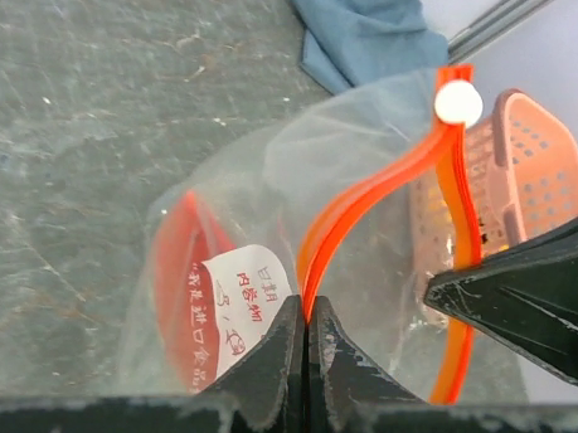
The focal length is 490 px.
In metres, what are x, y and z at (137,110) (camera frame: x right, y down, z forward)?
(-0.140, -0.099, 0.472)

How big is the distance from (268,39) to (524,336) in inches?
19.52

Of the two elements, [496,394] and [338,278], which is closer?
[338,278]

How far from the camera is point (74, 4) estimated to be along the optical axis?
0.470 metres

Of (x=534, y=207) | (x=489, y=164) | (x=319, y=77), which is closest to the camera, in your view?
(x=489, y=164)

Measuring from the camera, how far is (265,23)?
0.620 meters

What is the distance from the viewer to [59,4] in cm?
46.1

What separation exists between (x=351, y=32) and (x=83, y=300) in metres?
0.476

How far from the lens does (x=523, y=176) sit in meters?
0.694

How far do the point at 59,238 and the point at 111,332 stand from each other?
0.275ft

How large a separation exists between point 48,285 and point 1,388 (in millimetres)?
77

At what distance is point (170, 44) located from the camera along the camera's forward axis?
0.521 metres

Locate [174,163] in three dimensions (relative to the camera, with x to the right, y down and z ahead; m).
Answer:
(-0.108, -0.050, 0.475)

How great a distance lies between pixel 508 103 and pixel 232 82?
314mm

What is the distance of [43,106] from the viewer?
0.419m

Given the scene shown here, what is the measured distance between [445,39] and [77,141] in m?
0.642

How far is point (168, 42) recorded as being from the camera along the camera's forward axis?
52.0cm

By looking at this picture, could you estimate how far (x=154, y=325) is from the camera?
0.409 metres

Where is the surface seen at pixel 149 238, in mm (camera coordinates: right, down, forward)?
(-121, 19, 434)

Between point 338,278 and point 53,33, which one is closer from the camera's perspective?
point 53,33

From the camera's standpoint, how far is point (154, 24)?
1.693 feet

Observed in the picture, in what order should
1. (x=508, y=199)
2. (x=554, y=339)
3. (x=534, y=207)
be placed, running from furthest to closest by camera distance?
(x=534, y=207) → (x=508, y=199) → (x=554, y=339)

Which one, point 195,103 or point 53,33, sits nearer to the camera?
point 53,33
